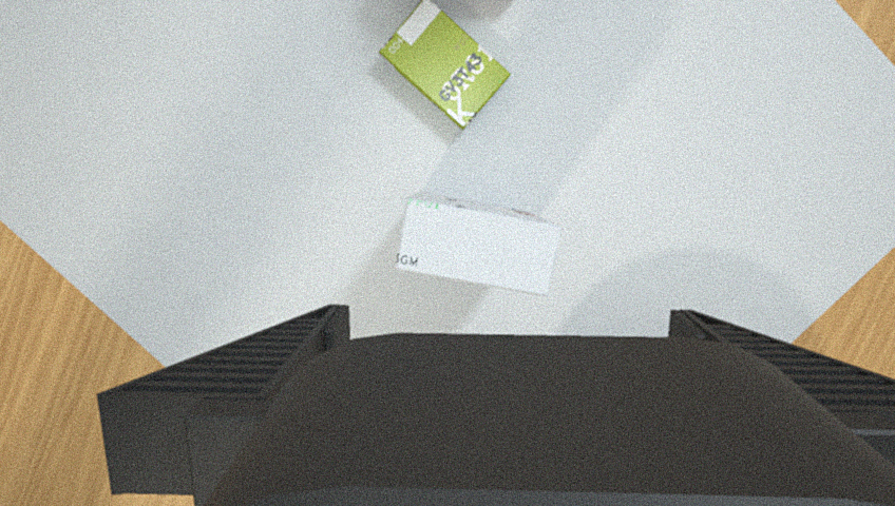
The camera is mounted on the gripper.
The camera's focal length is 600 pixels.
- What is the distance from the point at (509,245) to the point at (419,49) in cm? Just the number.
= 14.0
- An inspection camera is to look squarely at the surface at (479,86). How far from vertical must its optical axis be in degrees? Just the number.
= 0
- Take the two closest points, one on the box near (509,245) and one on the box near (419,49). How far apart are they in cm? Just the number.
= 3.5
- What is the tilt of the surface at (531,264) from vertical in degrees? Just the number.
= 90
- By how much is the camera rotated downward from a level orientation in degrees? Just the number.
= 83
